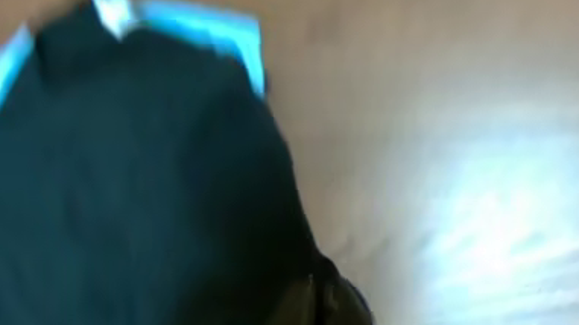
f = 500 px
Let me know the depth of the light blue T-shirt seen at [202, 25]. -> 45.1 cm
What's the z-distance of the black T-shirt seen at [96, 231] from the camera? -> 39.7 cm
please estimate depth for point [275, 284] -> 39.1 cm
Say the depth of point [66, 104]. -> 41.8 cm
What distance separates point [429, 216] from the camera? -> 40.1 cm
Checking: how far is point [18, 179] from my camera right now? -> 41.6 cm
distance from camera to point [318, 50]? -> 44.1 cm
